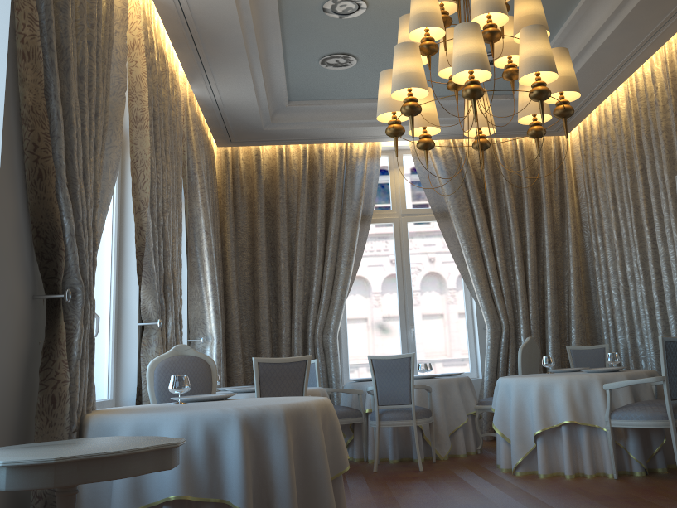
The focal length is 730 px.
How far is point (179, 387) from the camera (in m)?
4.312
